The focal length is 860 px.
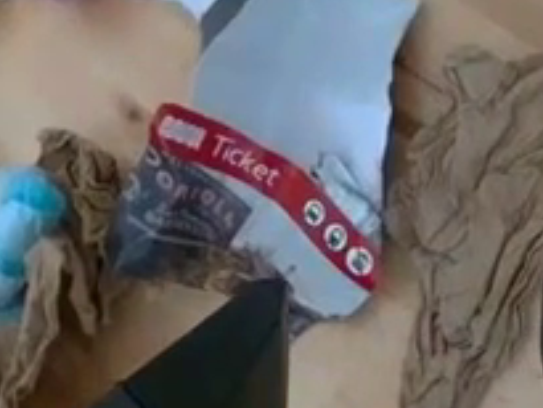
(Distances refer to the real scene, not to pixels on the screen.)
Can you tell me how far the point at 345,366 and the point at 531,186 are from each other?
0.075 m

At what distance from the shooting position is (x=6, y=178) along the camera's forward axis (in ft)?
0.905

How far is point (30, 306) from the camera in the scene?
0.258 metres

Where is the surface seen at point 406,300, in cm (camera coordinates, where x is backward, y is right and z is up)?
(-24.8, 4.0, -2.8)

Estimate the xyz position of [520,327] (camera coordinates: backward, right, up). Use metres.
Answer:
(-0.231, 0.068, -0.034)

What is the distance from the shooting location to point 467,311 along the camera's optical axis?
0.781ft

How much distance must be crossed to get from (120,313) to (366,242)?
94 millimetres

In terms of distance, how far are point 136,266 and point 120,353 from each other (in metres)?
0.043

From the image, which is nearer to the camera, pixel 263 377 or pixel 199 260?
pixel 263 377

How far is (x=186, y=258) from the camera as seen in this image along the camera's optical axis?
0.854 feet

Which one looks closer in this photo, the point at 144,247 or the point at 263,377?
the point at 263,377

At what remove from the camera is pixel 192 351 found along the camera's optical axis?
0.273 feet

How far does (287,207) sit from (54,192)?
0.075 m

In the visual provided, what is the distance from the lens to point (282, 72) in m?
0.272

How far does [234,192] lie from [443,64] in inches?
2.96

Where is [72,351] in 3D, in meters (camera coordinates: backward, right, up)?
(-0.296, -0.066, -0.049)

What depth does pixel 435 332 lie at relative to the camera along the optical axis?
0.242 metres

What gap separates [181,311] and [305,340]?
0.148ft

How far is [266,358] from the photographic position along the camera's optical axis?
3.39 inches

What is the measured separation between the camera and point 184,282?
10.44 inches
